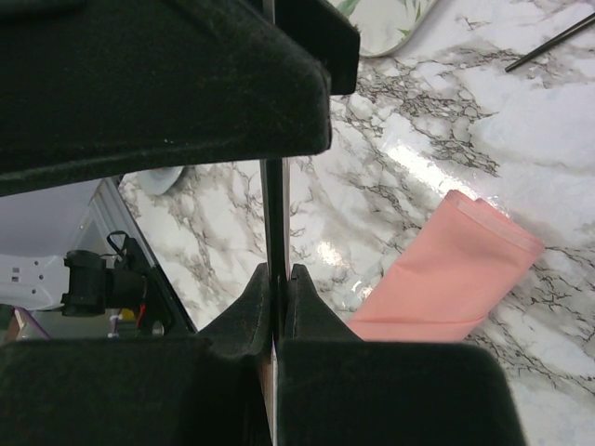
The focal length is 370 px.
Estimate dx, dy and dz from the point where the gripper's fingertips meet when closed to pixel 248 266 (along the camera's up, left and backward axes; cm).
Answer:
(-3.3, 6.0, -32.2)

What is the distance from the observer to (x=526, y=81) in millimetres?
311

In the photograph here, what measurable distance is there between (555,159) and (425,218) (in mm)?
113

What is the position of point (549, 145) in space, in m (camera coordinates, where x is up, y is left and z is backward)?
(0.065, -0.203, -0.293)

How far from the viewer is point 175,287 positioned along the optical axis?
0.556 meters

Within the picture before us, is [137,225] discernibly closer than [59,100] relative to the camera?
No

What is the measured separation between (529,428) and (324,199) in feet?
0.900

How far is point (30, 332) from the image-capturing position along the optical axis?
855mm

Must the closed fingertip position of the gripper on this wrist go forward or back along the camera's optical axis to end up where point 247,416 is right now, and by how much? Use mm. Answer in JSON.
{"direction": "back", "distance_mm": 89}

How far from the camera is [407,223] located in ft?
1.161

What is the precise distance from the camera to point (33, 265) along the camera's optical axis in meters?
0.445

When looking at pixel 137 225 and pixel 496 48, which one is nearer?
pixel 496 48

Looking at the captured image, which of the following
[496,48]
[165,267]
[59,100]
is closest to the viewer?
[59,100]

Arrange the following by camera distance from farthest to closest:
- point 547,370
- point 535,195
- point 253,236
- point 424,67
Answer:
point 253,236
point 424,67
point 535,195
point 547,370

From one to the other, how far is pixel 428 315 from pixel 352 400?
305mm

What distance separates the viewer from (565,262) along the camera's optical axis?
27.5cm

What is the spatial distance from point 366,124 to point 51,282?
0.432 meters

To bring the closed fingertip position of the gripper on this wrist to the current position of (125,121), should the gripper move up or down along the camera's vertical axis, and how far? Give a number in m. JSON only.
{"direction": "up", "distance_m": 0.035}

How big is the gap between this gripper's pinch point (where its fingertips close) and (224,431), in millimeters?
99

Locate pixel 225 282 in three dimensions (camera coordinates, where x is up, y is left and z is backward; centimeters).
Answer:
(-7.7, 10.0, -49.1)

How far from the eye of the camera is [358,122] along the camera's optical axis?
406mm

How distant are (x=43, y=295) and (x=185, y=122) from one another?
50.6 centimetres

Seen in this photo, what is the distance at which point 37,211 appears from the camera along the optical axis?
71.9 cm

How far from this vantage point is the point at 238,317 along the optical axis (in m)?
0.091

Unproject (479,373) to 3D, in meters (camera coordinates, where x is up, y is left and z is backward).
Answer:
(-0.013, -0.016, -0.032)

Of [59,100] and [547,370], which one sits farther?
[547,370]
